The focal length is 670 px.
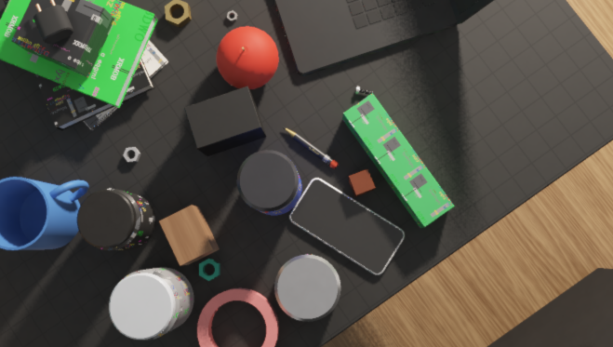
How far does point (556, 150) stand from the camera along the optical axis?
0.90m

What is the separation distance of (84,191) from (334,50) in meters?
0.38

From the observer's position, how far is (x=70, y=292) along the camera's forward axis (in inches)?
35.53

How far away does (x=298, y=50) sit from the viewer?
91.5cm

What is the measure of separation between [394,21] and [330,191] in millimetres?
245

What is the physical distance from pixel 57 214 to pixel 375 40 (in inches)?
18.55

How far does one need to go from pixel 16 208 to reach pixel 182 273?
24.2cm

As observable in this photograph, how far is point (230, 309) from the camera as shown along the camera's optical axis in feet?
2.93

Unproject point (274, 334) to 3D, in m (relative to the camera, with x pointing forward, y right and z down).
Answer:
(0.865, -0.041, 0.207)

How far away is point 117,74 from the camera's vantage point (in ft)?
2.89

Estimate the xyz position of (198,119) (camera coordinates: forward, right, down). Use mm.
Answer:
(845, -136, -68)

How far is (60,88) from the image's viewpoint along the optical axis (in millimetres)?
900

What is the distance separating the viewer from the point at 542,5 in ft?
3.03

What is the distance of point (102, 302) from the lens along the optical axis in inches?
35.43
